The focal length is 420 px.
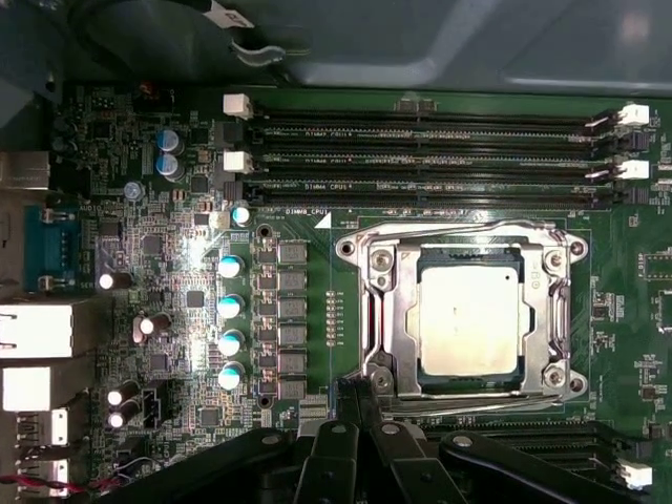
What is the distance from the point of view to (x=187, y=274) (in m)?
0.163

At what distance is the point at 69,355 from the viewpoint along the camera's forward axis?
13.2 cm

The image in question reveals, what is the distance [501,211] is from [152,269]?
0.461ft

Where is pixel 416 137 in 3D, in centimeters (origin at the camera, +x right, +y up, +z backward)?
(3.3, 4.9, -16.6)

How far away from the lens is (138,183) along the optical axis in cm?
16.0

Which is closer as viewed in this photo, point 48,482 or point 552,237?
point 48,482

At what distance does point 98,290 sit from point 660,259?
0.231 meters

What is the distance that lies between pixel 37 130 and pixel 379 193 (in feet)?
0.421

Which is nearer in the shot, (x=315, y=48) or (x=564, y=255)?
(x=315, y=48)

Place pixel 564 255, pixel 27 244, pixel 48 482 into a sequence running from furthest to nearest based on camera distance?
pixel 564 255 → pixel 27 244 → pixel 48 482

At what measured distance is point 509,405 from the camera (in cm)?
16.9

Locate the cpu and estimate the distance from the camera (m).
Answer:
(469, 316), 0.161 m

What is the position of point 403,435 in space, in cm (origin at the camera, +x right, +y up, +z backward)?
(1.9, -4.7, -11.0)

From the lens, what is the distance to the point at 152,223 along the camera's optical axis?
16.2 cm

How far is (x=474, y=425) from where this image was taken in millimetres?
169

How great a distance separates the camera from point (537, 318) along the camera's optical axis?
0.537 ft

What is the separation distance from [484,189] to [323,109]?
0.236 feet

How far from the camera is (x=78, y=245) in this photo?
0.159 metres
